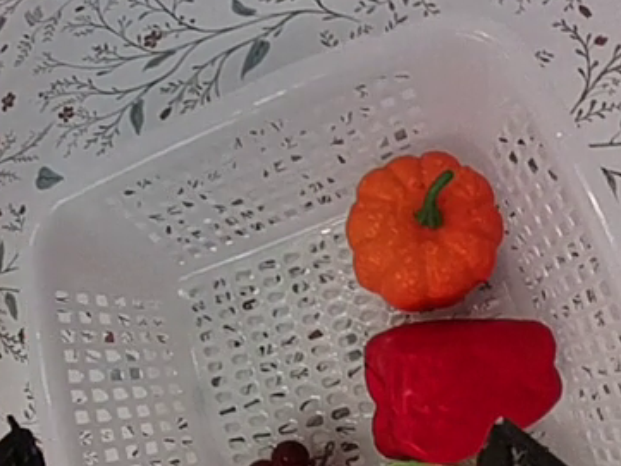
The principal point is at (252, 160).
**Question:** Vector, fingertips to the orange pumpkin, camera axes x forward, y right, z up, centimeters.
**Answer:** (16.9, 7.8, 2.0)

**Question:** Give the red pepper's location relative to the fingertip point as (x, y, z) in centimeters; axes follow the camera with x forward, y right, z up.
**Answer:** (13.2, 8.0, -4.0)

